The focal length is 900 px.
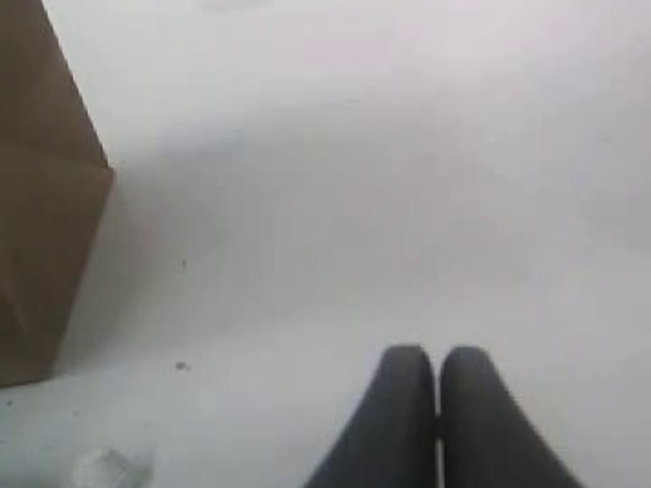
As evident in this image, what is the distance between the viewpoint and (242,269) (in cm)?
40.5

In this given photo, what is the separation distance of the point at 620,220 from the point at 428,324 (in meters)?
0.098

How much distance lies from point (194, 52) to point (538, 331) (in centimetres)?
32.1

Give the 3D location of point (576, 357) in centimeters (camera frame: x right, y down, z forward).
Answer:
(9.2, 4.2, 32.9)

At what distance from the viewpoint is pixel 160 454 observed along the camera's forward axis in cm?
33.8

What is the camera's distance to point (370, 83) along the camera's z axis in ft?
1.652

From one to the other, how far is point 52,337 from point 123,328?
0.090ft

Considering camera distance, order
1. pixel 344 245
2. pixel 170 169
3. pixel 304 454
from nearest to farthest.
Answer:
1. pixel 304 454
2. pixel 344 245
3. pixel 170 169

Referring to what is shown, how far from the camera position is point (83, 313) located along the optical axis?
1.326 feet

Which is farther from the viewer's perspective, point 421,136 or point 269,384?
point 421,136

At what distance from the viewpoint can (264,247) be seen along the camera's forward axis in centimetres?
41.4

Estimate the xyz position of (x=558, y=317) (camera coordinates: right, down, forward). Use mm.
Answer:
(90, 29, 345)

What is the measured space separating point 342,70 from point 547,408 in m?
0.270

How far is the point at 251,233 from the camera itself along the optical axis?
0.423 metres

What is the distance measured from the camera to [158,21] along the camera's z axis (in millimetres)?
614

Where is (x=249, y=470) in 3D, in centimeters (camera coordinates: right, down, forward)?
(-2.6, 7.8, 32.4)

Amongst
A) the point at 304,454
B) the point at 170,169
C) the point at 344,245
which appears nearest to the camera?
the point at 304,454

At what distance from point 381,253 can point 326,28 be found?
0.727ft

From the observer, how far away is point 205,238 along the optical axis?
1.399 ft

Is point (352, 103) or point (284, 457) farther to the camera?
point (352, 103)

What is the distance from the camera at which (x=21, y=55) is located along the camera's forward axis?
38.2 cm

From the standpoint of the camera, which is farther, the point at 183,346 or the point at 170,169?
the point at 170,169

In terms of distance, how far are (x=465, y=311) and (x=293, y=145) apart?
0.510ft
